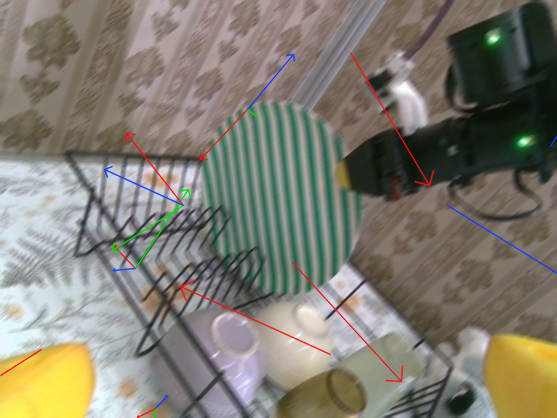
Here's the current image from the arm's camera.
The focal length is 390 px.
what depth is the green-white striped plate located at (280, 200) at 0.501 m.
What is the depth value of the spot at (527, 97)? 0.304 m.
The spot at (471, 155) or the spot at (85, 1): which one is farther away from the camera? The spot at (85, 1).
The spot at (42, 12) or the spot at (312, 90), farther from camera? The spot at (312, 90).
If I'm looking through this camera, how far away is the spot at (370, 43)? 0.857 m.
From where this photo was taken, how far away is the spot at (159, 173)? 0.704 m.
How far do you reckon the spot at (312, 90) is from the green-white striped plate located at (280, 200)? 0.507 m.
